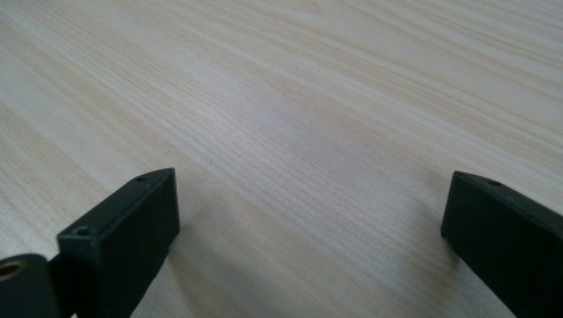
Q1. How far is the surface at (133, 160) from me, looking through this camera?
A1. 11.2 cm from the camera.

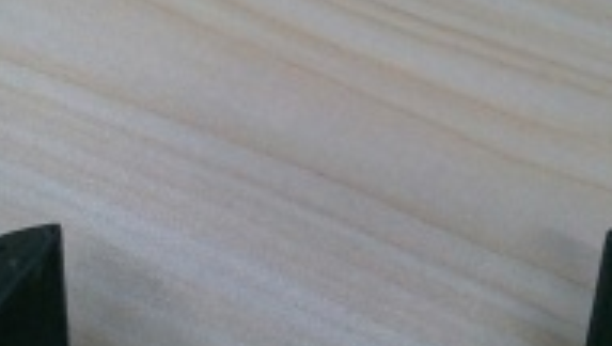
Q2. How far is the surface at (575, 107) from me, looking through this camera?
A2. 13.2 cm from the camera.

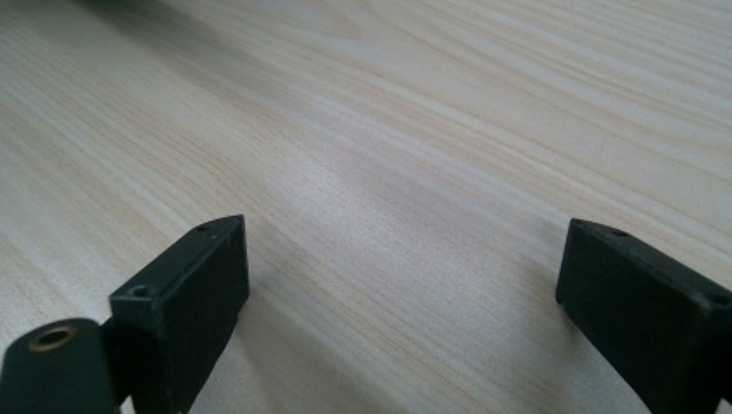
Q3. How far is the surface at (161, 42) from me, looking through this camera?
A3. 14.9 cm from the camera.

